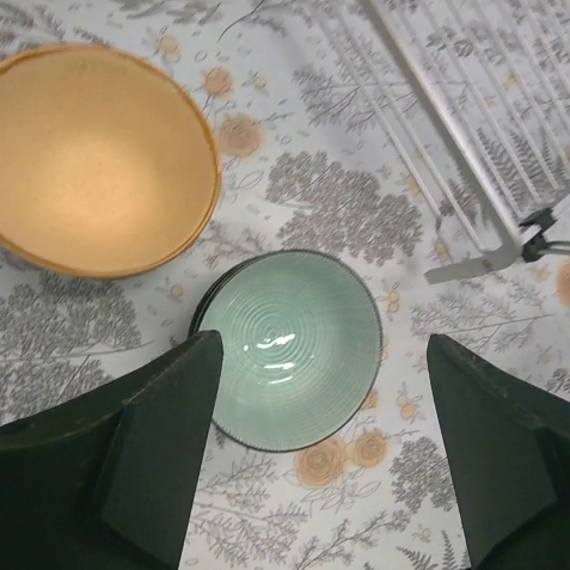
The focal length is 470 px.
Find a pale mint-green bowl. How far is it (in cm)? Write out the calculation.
Pixel: (295, 318)
Edge pixels: (277, 253), (310, 445)
Size in the image = sqrt((310 - 277)**2 + (445 - 253)**2) = 195 px
True size ~ 11.0 cm
Distance from the camera = focal length * true size / size in the image = 470 * 11.0 / 195 = 26.5 cm
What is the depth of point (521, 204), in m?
0.42
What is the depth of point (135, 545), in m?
0.09
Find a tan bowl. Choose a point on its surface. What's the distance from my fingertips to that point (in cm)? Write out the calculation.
Where the fingertips would meet: at (323, 344), depth ~ 14.9 cm
Tan bowl: at (89, 163), depth ~ 26.1 cm
Ahead = object depth - fingertip depth = 26.1 - 14.9 = 11.2 cm
Right of the fingertips ~ -13.3 cm
Down from the fingertips ~ -8.8 cm
Total distance = sqrt(ahead**2 + right**2 + down**2) = sqrt(11.2**2 + (-13.3)**2 + (-8.8)**2) = 19.5 cm
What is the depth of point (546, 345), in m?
0.43
